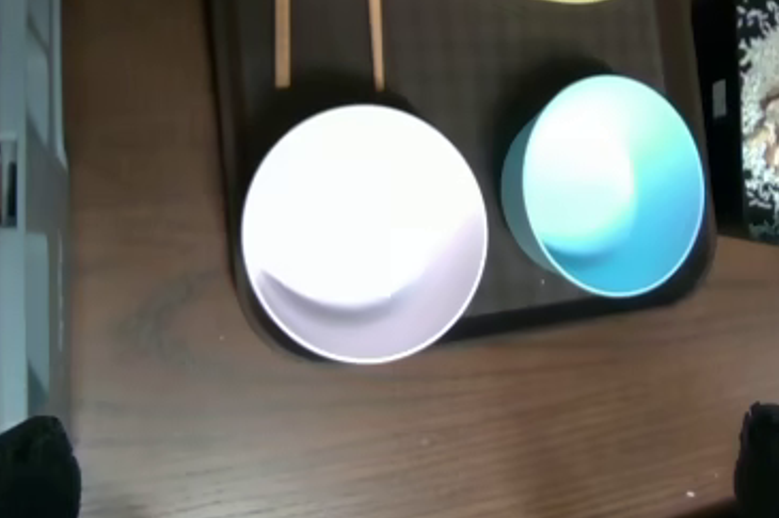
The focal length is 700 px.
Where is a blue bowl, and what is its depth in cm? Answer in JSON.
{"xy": [600, 184], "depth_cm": 41.3}
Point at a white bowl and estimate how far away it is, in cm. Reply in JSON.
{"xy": [363, 235], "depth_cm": 36.3}
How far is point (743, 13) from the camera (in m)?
0.477
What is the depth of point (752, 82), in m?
0.476
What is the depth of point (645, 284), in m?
0.387
